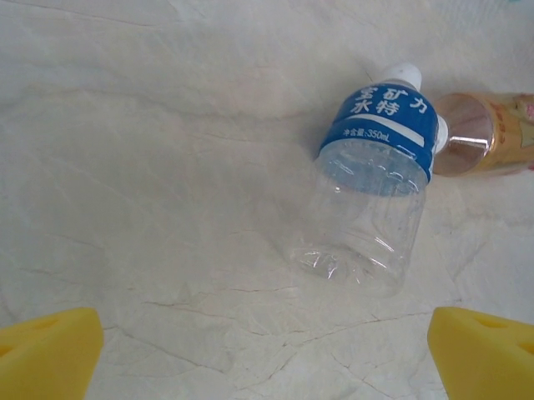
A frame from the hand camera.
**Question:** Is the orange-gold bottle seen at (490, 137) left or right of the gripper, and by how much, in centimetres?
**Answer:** I'd say 15.9 cm to the right.

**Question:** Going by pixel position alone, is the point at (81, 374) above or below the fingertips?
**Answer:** The point at (81, 374) appears below the fingertips in the photo.

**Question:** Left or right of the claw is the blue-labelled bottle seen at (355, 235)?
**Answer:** The answer is right.

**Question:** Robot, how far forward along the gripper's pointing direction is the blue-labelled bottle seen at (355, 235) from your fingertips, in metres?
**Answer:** Roughly 0.065 m ahead of the tips.

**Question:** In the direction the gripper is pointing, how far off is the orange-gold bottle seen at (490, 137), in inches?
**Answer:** Approximately 6.1 in.

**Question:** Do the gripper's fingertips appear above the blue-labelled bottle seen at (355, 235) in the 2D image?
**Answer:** No.

